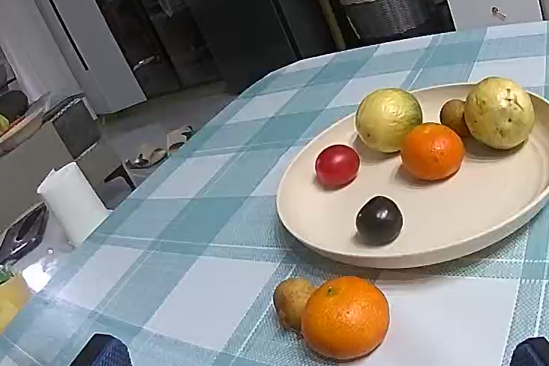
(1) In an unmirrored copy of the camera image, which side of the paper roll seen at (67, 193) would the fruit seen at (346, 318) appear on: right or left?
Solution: Right.
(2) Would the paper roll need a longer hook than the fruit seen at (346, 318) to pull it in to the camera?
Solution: Yes.
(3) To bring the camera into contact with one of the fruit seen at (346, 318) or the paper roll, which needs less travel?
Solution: The fruit.
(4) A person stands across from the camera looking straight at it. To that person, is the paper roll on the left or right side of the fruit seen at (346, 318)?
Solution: Right.
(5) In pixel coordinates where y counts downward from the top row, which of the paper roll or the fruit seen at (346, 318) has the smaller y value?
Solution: The paper roll.
